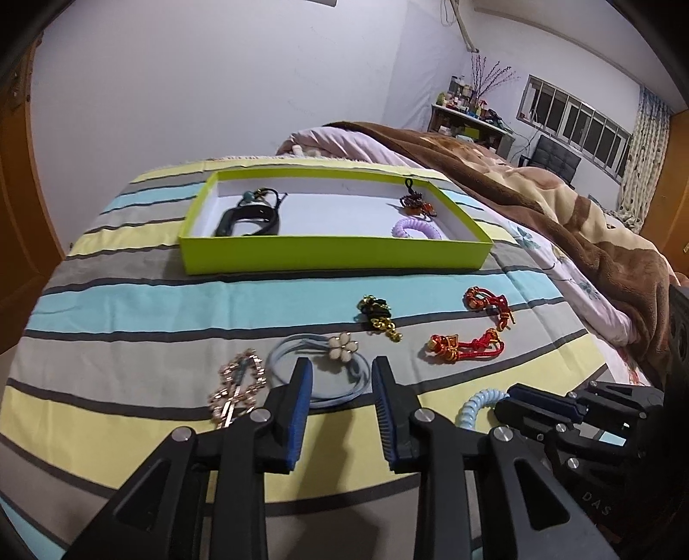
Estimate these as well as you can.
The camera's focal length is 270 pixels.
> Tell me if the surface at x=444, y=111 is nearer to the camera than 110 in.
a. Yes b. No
a. Yes
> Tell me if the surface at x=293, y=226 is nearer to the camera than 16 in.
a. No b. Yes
b. Yes
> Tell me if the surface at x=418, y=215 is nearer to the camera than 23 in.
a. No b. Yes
b. Yes
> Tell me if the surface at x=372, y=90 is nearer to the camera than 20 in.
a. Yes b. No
b. No
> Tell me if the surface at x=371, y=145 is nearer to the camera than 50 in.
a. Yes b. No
a. Yes
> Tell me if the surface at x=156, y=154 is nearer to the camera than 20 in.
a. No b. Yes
a. No
